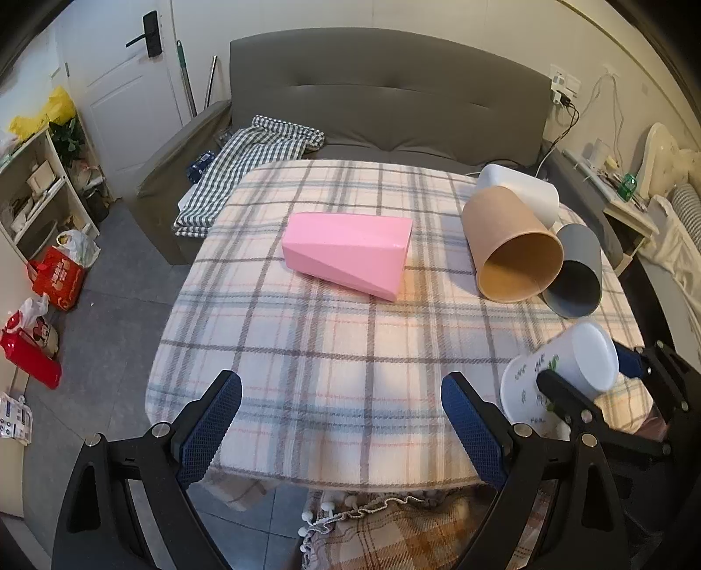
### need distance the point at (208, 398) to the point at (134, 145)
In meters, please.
1.62 meters

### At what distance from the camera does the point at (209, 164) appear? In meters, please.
0.67 meters

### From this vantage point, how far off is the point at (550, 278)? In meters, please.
0.20 meters

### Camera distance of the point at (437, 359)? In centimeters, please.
19 centimeters

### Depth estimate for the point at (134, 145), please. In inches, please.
37 inches

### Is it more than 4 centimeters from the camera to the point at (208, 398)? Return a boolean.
True

